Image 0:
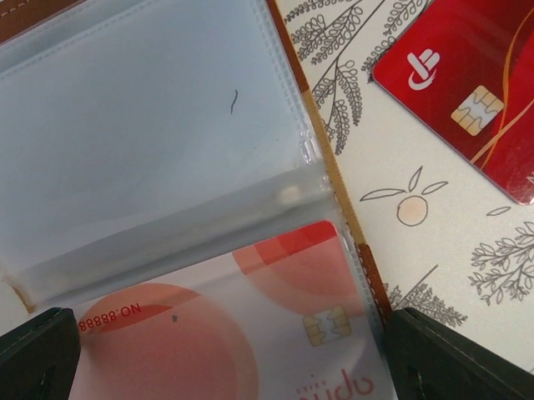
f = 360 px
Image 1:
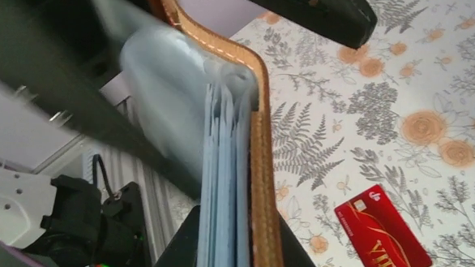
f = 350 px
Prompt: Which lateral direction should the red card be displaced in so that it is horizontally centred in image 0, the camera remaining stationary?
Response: left

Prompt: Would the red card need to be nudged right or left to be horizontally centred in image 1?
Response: left

